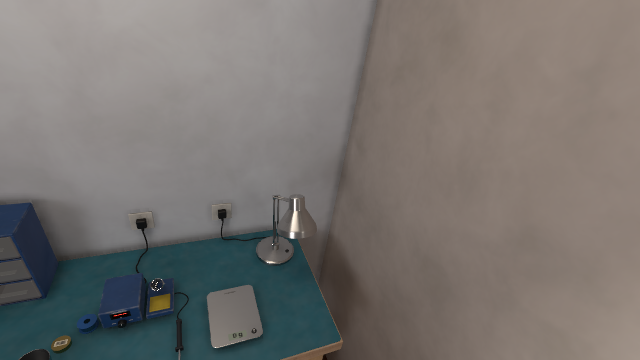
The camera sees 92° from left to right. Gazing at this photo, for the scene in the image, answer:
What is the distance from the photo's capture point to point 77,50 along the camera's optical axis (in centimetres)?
89.2

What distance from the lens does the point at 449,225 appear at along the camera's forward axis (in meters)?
0.887

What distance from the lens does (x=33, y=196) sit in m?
1.066

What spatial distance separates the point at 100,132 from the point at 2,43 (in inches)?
12.29

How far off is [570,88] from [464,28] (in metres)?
0.311

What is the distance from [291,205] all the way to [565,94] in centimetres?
74.7

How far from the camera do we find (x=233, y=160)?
1.264m

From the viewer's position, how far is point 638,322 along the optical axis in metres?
0.517

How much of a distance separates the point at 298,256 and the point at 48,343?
879 millimetres

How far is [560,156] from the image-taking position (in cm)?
60.5

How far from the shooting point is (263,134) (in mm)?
1249

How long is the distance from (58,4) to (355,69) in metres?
0.931

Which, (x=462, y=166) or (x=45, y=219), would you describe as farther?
(x=45, y=219)

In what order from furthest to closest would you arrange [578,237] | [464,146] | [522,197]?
[464,146] > [522,197] > [578,237]

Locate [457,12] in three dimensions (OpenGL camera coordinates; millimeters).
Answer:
(353, 430, -799)

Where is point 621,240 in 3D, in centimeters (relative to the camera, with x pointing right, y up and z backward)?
(51.2, -10.3, -52.8)

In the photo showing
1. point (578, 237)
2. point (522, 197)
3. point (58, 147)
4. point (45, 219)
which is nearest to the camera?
point (578, 237)

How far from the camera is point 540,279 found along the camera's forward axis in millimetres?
661

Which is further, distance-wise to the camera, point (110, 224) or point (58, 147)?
point (110, 224)

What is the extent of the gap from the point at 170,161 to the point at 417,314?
1043 millimetres

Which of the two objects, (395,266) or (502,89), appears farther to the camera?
(395,266)

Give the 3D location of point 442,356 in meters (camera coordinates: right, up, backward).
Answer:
(0.378, -0.544, -0.960)

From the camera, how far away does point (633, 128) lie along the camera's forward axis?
1.646 ft
